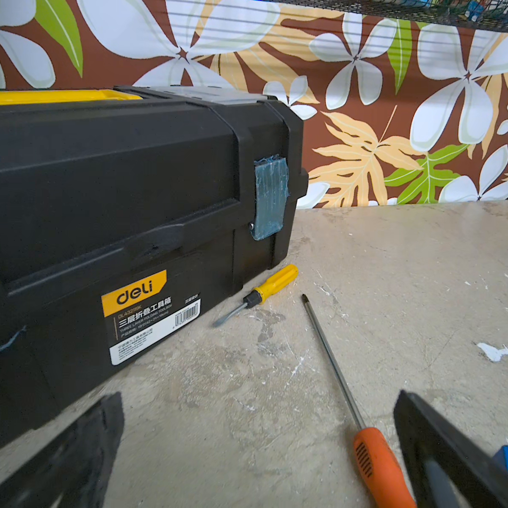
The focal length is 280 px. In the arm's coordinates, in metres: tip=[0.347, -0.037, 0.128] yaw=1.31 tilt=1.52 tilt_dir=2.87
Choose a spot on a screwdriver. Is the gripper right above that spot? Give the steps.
Screwdriver: at (283, 277)
Going straight down, the gripper lands: below the image
Offset right in the image ≈ 0.031 m
Offset up in the image ≈ 0.215 m
Image right, in the arm's axes = (cos(yaw), sin(yaw)) = (cos(1.31), sin(1.31)) = (0.258, 0.966)
Image up, in the arm's axes = (-sin(yaw), cos(yaw)) = (-0.966, 0.258)
Move = offset right × image right + offset up × image up = 0.031 × (0.258, 0.966) + 0.215 × (-0.966, 0.258) = (-0.200, 0.085) m
Goal = tip + move = (0.347, -0.037) + (-0.200, 0.085) = (0.147, 0.048) m
Length of the move = √((-0.200)² + 0.085²) = 0.217 m
Lined up (within 0.02 m)? 0.217 ≥ 0.02, so no
